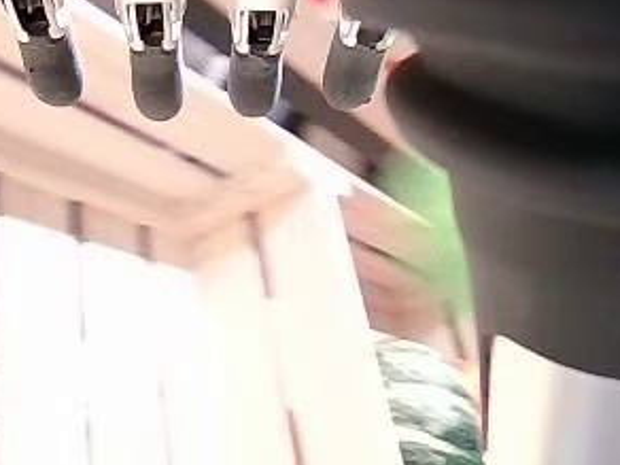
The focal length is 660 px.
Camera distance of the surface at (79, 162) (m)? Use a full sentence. The picture puts the surface at (79, 162) at a depth of 0.477 metres.
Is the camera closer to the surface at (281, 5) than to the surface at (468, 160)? No
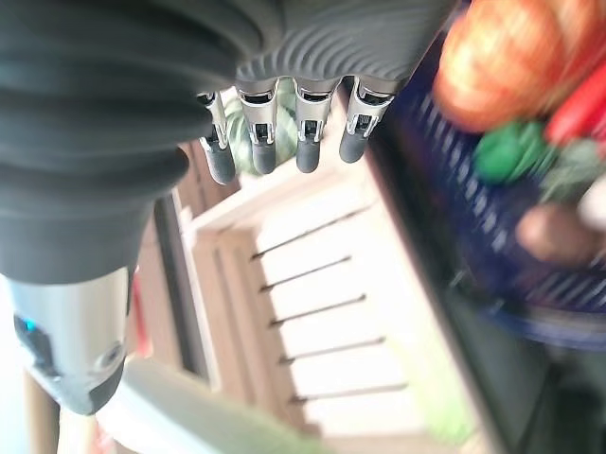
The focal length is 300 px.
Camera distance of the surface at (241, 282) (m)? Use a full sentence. The picture puts the surface at (241, 282) at a depth of 0.633 metres.
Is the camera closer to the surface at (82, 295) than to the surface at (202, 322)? Yes
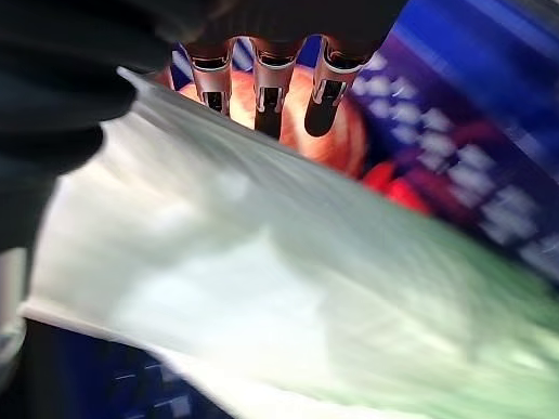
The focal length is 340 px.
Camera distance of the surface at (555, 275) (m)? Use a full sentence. The picture puts the surface at (555, 275) at a depth of 0.189 metres.
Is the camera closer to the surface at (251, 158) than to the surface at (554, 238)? Yes
